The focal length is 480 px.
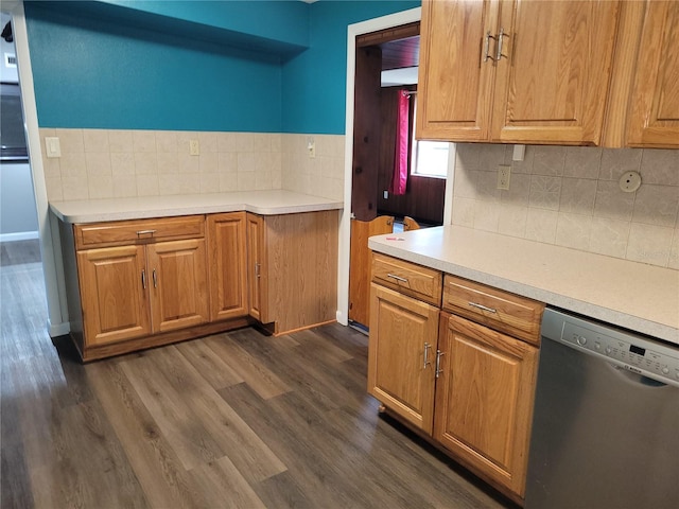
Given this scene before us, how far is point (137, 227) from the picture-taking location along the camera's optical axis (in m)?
2.71

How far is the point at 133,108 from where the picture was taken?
315 cm

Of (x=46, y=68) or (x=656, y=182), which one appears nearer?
(x=656, y=182)

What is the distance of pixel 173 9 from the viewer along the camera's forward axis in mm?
2777

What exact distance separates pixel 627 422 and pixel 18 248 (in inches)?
239

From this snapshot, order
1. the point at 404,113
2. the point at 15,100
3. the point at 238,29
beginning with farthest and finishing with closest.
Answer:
1. the point at 404,113
2. the point at 15,100
3. the point at 238,29

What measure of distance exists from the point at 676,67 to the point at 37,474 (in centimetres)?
260

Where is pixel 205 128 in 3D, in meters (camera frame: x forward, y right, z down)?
(3.47, -0.97, -0.90)

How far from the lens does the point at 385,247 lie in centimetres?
206

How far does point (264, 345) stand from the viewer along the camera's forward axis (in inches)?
122

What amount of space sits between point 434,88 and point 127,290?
6.51 ft

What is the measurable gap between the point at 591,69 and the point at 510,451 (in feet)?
4.31

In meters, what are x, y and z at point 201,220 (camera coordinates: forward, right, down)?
(2.93, -0.84, -0.21)

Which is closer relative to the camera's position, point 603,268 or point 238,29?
point 603,268

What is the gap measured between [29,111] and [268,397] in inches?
84.9

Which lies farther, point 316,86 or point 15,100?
point 15,100

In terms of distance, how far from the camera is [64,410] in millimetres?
2303

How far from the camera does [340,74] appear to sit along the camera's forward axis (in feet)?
10.4

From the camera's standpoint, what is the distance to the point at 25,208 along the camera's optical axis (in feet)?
19.1

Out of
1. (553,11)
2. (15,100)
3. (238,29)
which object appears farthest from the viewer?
(15,100)

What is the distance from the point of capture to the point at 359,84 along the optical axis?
10.0 ft

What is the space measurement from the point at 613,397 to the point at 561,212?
0.90 meters

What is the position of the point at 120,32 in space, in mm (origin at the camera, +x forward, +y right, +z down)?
(3018, -1369, -1389)
